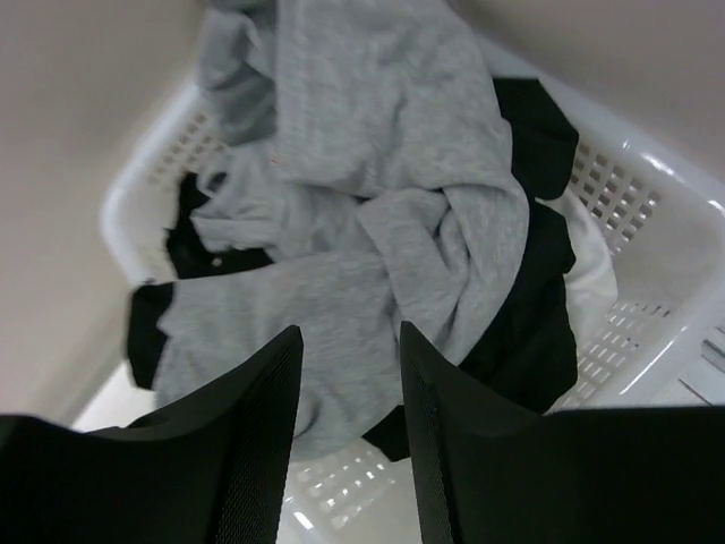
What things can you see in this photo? Grey, black and white fabric, a white basket, gripper fingers
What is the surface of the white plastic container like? It is perforated with rows of small holes.
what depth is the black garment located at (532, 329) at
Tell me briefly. Looks like 24.1 centimeters.
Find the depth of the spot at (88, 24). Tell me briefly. Estimated at 26.7 centimeters.
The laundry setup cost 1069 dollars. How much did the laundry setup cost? 1069 dollars
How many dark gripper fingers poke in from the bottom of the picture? Two
